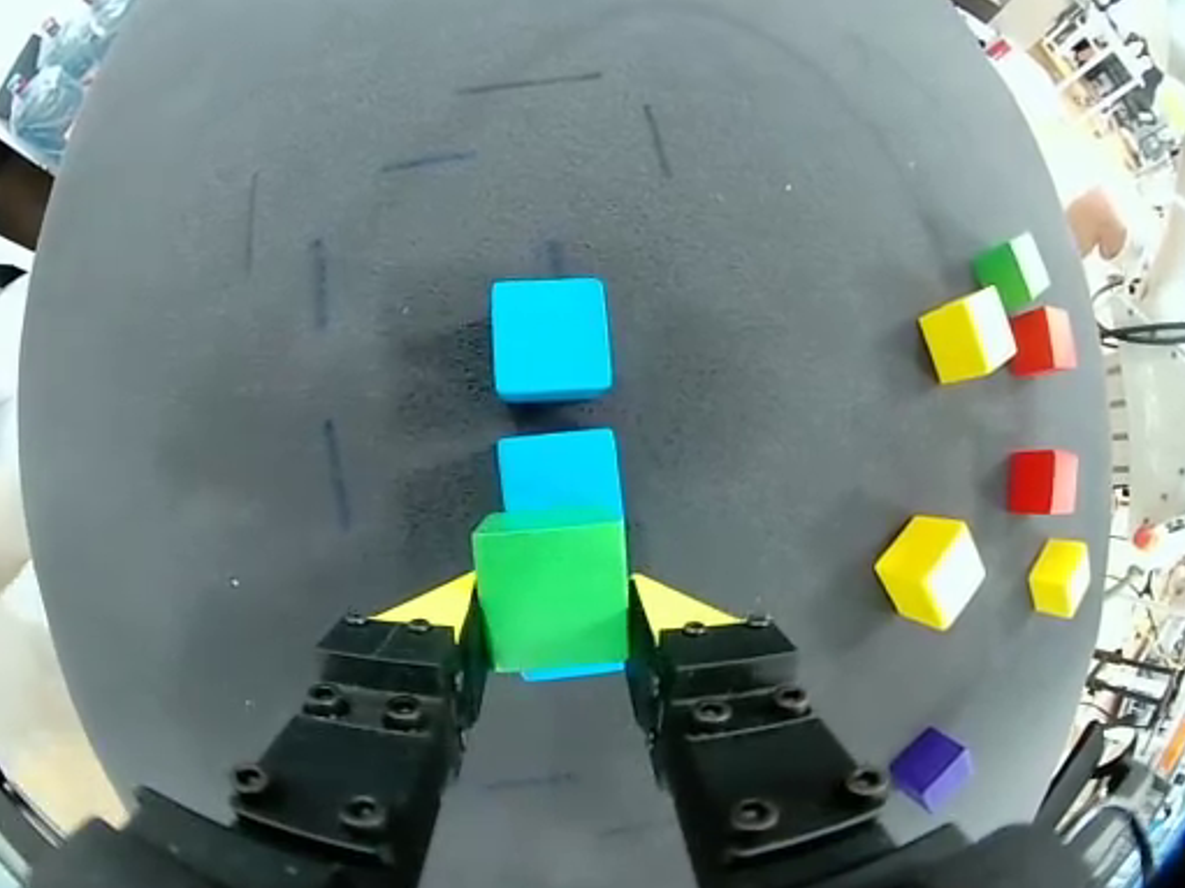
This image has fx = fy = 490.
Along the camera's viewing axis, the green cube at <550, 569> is 9.3 centimeters out.
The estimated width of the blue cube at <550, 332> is 3.0 centimeters.
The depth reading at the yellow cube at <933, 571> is 12.3 centimeters.
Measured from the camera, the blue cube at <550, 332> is 12.6 centimeters away.
